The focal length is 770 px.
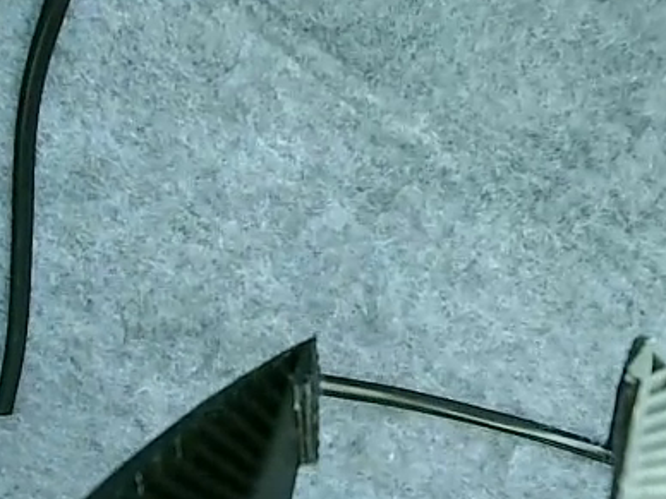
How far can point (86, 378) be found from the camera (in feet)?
0.724

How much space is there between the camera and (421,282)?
0.207 m

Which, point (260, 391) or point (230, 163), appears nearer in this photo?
point (260, 391)

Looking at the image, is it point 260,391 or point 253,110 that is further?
point 253,110

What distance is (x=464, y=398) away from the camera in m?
0.221

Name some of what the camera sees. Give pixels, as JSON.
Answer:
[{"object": "short cord", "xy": [28, 134]}, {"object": "thin cable", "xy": [466, 415]}]

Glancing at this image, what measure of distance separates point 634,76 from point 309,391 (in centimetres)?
12.0

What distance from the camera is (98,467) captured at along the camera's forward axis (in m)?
0.231

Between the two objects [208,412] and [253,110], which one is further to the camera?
[253,110]

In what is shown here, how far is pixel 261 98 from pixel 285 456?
105mm

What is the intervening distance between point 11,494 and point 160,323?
75mm

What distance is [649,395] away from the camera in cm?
10.8

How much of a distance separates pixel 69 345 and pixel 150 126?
67 millimetres

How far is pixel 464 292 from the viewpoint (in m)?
0.208

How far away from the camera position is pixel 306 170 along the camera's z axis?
0.650 ft

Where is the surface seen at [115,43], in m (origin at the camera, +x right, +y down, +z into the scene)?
(-0.052, -0.049, 0.188)

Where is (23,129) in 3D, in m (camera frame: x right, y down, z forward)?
(-0.075, -0.029, 0.193)

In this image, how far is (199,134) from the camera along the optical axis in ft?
0.641
